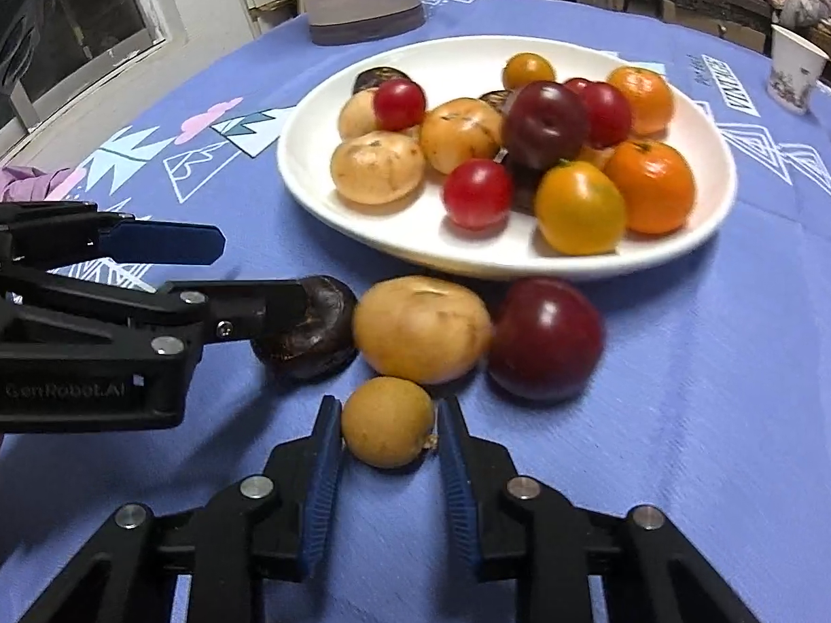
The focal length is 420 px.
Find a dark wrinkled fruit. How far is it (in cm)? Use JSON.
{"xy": [320, 335], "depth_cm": 14.7}
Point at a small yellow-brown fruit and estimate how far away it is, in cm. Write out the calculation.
Location: (388, 423)
Opposite edges: (388, 376), (388, 470)
Apparent size = 470 − 376 = 94 px
Physical size ≈ 2.8 cm
Distance = focal length × physical size / apparent size = 420 × 2.8 / 94 = 12.5 cm
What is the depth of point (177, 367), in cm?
7.7
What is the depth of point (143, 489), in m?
0.135
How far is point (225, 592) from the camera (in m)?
0.048
